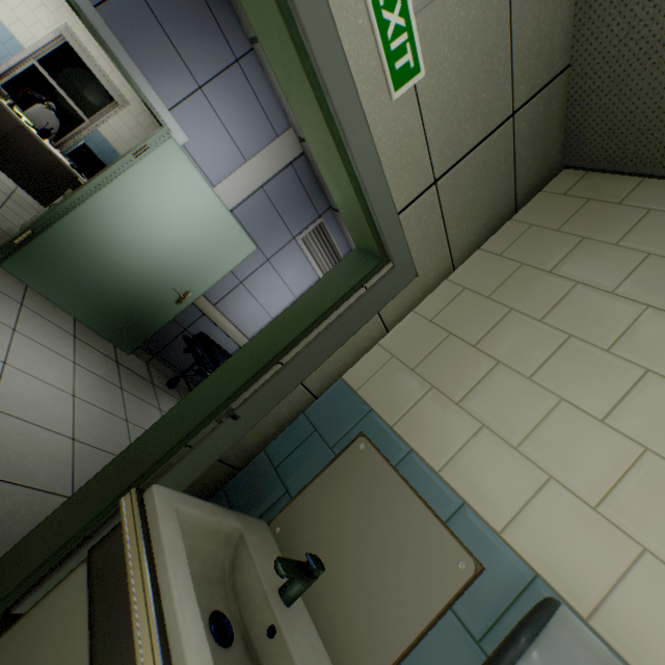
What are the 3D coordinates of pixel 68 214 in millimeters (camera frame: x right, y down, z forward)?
(-2535, -1131, 3188)

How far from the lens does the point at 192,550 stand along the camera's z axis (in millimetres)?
970

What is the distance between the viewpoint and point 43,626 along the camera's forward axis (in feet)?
2.75

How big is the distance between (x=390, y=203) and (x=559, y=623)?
4.38ft

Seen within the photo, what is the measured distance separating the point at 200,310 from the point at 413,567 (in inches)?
159

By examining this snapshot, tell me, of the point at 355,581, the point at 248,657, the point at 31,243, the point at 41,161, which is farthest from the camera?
the point at 41,161

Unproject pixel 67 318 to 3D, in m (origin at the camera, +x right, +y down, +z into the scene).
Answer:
(-2.78, -0.15, 3.49)

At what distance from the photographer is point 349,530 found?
1199 mm

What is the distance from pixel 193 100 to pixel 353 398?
11.8 feet

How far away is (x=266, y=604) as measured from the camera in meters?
0.96

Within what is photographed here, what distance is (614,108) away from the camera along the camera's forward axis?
149 cm

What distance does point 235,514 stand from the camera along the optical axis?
1.16m

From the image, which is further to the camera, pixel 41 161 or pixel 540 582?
pixel 41 161

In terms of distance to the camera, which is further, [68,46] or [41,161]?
[68,46]

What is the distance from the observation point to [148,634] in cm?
65

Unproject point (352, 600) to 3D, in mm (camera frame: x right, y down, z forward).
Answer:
(65, 863, 1072)

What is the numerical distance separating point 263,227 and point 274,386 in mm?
3459

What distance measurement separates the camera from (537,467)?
1.09 metres

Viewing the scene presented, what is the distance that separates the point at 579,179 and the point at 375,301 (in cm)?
132

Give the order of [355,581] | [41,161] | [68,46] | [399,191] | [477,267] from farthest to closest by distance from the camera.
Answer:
[68,46]
[41,161]
[477,267]
[399,191]
[355,581]

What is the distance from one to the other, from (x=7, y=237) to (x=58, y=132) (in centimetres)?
437

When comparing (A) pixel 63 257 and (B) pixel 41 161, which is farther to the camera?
(B) pixel 41 161

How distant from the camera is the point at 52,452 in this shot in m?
2.06
